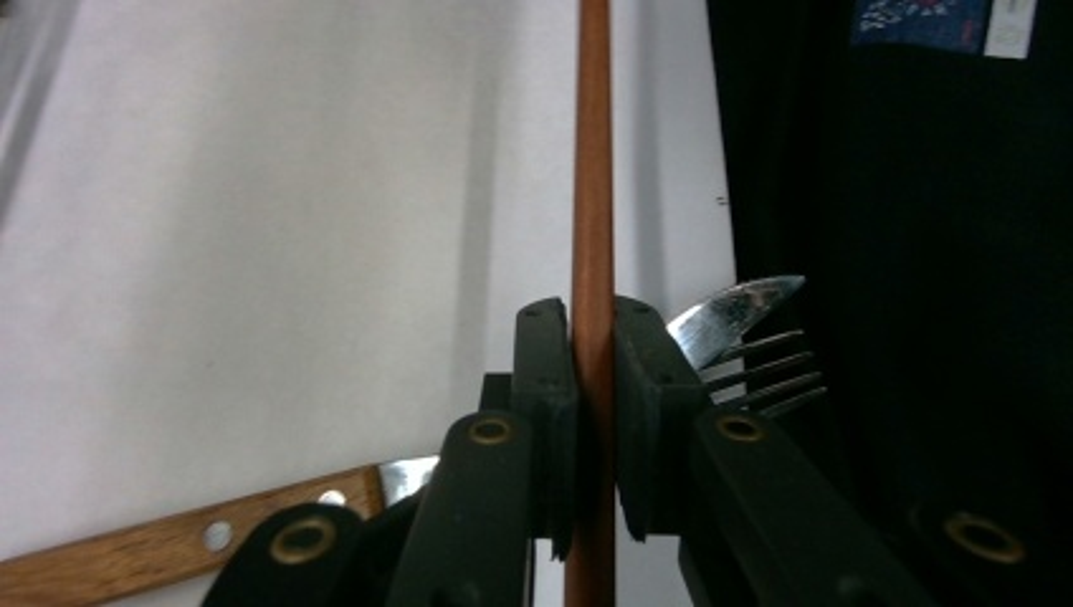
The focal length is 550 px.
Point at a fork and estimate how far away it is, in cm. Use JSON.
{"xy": [765, 373], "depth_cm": 12.9}
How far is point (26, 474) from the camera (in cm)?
14.1
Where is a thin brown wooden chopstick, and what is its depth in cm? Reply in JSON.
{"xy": [590, 190], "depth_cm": 10.5}
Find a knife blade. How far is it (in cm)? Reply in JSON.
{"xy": [735, 314], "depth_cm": 13.4}
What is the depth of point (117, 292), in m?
0.16
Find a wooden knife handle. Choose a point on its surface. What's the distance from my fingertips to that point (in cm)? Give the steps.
Where the fingertips would meet: pixel (582, 340), depth ≈ 11.4 cm
Wooden knife handle: pixel (163, 552), depth ≈ 12.3 cm
Ahead = object depth - fingertip depth = 12.3 - 11.4 = 0.9 cm
Right of the fingertips ≈ -9.4 cm
Down from the fingertips ≈ 4.9 cm
Distance = √(ahead² + right² + down²) = √(0.9² + (-9.4)² + 4.9²) = 10.6 cm
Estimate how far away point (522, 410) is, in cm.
7.7
